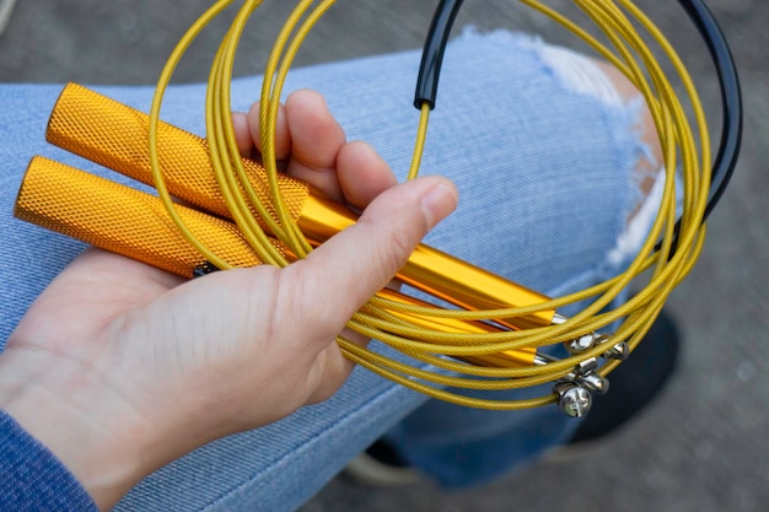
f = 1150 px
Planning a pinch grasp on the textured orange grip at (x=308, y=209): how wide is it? A gripper closing on the textured orange grip at (x=308, y=209) needs an opening of about 1.9 centimeters.
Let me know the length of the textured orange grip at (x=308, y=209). The estimate for the length of the textured orange grip at (x=308, y=209) is 16.0 centimeters.
